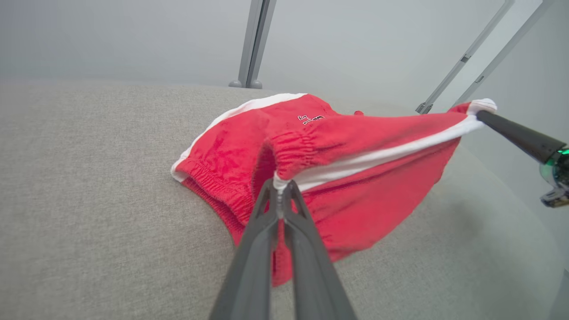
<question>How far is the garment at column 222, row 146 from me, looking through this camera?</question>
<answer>Its depth is about 8.5 inches.</answer>
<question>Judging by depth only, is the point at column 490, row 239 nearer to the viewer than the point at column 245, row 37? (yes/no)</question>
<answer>Yes.</answer>
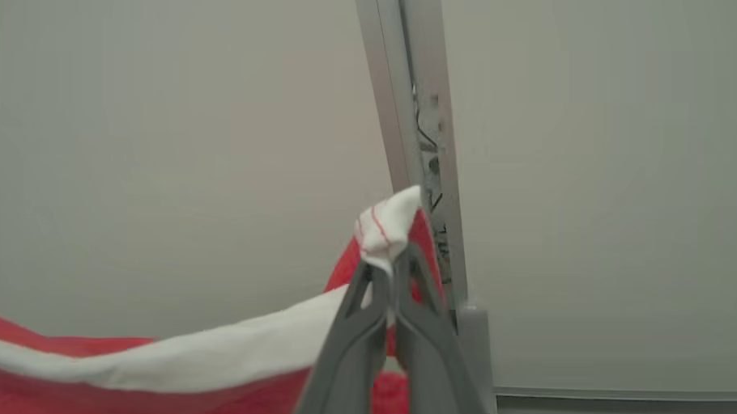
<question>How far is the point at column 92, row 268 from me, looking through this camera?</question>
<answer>Its depth is about 24.5 inches.</answer>
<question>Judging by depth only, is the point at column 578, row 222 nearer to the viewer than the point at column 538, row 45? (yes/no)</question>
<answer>No.</answer>
